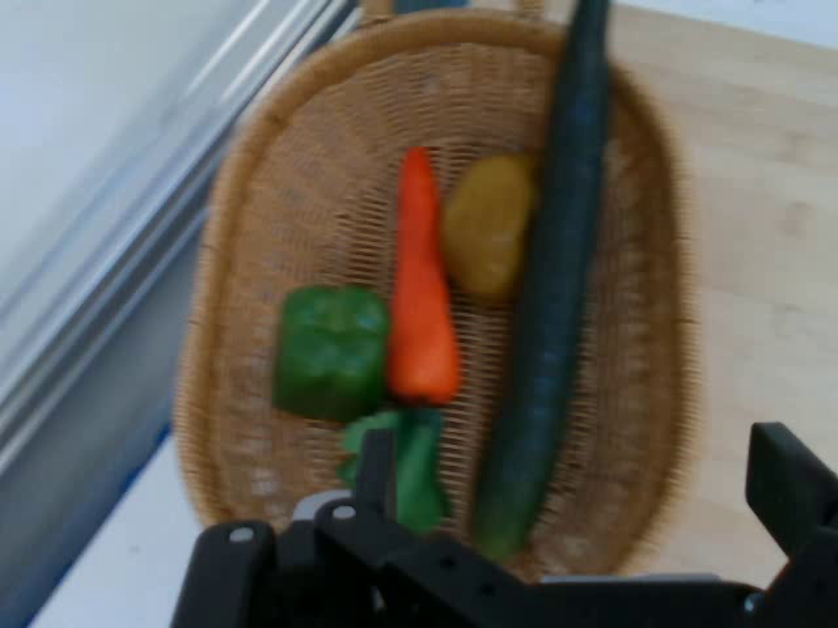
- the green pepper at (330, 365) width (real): 5.5 centimeters.
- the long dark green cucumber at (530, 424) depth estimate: 40.3 centimeters.
